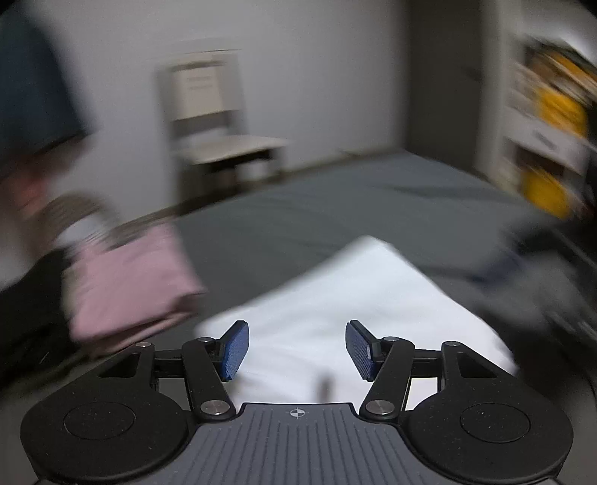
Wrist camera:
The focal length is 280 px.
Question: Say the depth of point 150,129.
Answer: around 1.24 m

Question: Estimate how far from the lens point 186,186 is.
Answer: around 1.47 m

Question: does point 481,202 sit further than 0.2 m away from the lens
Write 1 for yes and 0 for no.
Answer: 1

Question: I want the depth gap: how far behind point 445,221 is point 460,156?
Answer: around 1.58 m

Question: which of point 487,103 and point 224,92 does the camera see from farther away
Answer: point 487,103

